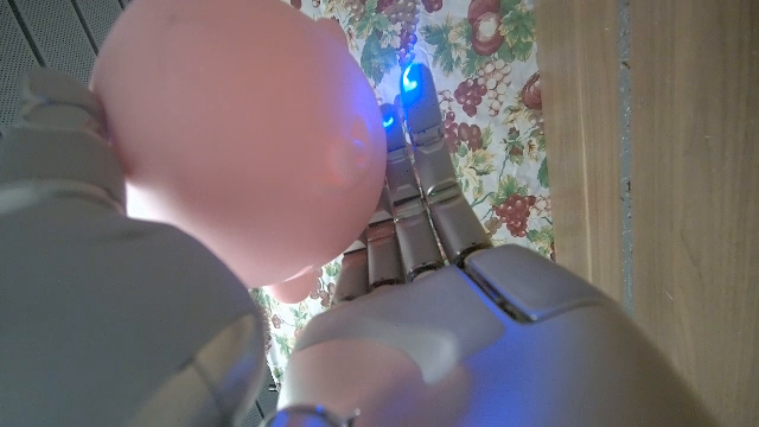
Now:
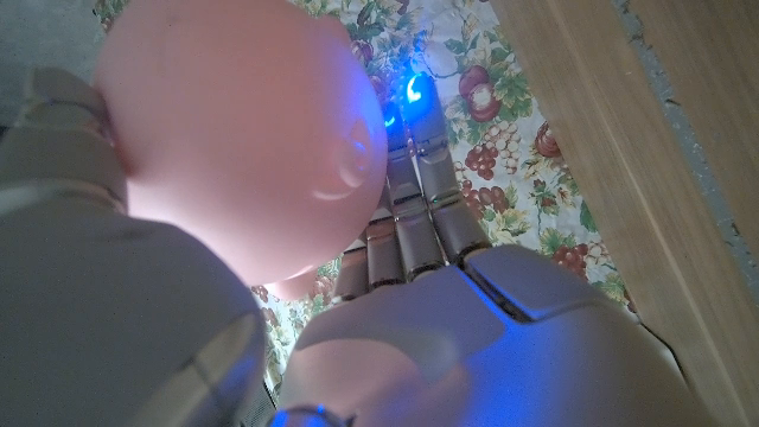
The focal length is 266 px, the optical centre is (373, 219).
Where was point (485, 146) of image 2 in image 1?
[477, 81]
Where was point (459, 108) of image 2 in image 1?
[463, 33]
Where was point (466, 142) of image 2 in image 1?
[460, 73]
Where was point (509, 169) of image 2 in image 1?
[492, 110]
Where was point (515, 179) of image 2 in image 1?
[494, 122]
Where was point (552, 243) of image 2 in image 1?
[507, 189]
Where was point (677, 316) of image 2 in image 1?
[578, 262]
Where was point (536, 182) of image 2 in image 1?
[512, 129]
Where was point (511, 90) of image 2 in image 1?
[517, 28]
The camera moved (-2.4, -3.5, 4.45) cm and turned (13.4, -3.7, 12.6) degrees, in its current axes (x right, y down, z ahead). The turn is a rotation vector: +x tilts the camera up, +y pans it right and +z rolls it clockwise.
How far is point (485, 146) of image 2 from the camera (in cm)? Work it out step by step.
In image 1: (477, 81)
Lens distortion: small, but non-square pixels can throw off triangulation
Depth ≈ 50.5 cm
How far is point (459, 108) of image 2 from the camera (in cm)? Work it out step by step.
In image 1: (463, 33)
Lens distortion: small, but non-square pixels can throw off triangulation
Depth ≈ 50.7 cm
